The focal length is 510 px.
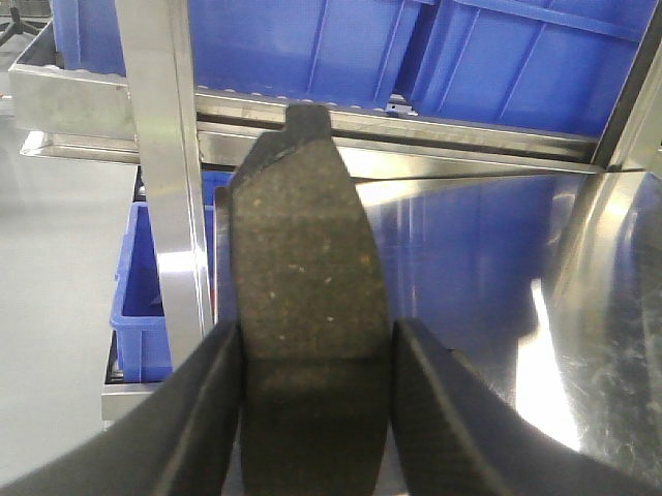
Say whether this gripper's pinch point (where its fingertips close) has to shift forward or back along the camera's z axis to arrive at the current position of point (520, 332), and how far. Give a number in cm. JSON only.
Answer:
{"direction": "forward", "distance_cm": 32.3}

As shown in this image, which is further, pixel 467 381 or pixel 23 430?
pixel 23 430

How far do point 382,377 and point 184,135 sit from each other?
0.488m

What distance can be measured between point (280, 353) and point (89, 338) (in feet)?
4.955

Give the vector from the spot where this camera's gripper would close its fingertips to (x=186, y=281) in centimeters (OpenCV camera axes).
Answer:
(-17.2, 4.3, 55.2)

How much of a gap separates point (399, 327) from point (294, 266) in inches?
1.06

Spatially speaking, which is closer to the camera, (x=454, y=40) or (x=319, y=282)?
(x=319, y=282)

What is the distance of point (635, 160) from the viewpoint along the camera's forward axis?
0.715 metres

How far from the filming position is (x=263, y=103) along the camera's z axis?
2.014 feet

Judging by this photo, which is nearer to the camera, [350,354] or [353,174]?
[350,354]

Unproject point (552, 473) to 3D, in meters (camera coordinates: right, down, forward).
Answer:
(0.029, 0.031, 0.064)

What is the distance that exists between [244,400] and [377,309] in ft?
0.119

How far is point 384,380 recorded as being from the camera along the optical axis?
121 millimetres

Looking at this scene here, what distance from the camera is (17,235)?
5.909 feet

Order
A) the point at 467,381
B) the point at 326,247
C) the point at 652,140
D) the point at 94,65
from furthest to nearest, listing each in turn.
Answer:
the point at 652,140 > the point at 94,65 > the point at 326,247 > the point at 467,381

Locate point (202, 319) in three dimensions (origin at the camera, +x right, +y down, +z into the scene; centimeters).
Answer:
(-16.1, 13.2, 71.7)

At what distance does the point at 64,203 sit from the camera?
1979mm

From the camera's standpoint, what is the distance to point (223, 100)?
606 mm

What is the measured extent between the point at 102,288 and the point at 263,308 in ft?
5.422

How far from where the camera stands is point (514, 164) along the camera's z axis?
0.694m

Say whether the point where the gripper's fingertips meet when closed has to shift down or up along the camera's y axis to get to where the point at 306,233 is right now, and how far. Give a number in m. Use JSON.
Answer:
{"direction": "up", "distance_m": 0.029}

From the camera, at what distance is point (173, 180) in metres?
0.585

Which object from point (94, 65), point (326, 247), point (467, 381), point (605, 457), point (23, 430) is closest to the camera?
point (467, 381)

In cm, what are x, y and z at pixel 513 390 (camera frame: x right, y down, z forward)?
(15.0, 12.5, 39.2)

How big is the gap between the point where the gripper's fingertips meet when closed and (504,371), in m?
0.333

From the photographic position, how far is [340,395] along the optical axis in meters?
0.120

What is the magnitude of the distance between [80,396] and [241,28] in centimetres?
107.0
